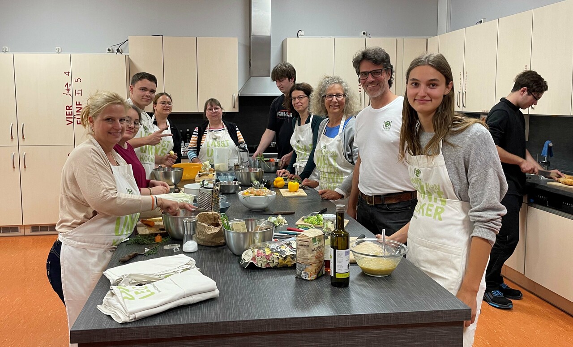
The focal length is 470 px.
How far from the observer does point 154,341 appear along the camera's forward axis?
50.0 inches

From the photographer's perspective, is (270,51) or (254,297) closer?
(254,297)

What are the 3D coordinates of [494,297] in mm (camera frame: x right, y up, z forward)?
(1587, -948, 3586)

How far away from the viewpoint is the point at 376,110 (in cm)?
269

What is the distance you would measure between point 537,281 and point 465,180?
249 centimetres

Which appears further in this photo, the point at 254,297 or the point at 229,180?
the point at 229,180

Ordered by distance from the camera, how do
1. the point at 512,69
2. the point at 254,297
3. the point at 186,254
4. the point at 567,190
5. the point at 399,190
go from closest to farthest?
the point at 254,297 → the point at 186,254 → the point at 399,190 → the point at 567,190 → the point at 512,69

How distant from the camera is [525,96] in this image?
138 inches

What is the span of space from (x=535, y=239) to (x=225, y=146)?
281 centimetres

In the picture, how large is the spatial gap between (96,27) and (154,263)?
5090 millimetres

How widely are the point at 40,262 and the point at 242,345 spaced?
4040 millimetres

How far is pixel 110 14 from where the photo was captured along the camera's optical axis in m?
5.86

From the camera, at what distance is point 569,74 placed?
3.54m

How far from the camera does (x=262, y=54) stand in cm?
584

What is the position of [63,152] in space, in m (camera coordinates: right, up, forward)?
(-2.56, 0.24, 5.41)

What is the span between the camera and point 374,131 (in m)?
2.65

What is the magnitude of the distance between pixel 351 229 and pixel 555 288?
2.20 metres

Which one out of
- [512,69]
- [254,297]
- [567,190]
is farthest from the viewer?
[512,69]

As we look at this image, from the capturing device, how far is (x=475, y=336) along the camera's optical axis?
3137mm

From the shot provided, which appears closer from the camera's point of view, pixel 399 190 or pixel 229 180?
pixel 399 190

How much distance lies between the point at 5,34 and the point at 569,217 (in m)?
6.20

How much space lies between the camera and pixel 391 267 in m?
1.59

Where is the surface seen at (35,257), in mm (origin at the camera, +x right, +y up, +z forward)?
(-2535, -846, 4758)
